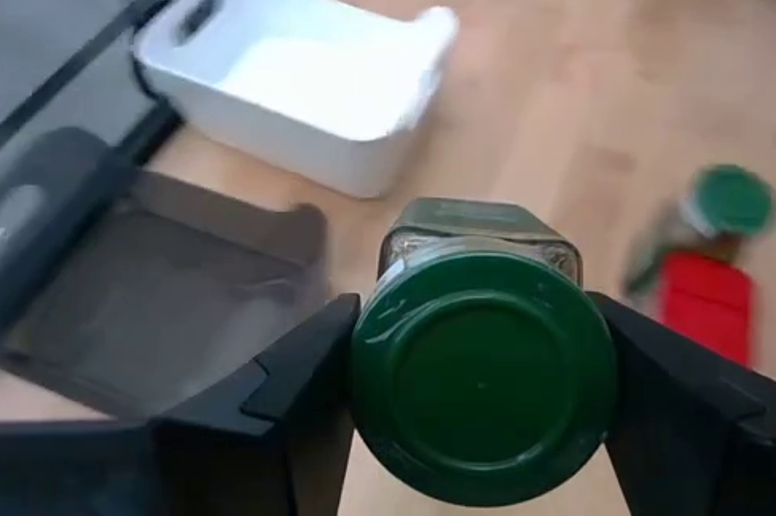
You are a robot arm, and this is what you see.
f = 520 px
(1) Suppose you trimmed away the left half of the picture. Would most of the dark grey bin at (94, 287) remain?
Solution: no
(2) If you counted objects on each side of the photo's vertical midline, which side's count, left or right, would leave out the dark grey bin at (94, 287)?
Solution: right
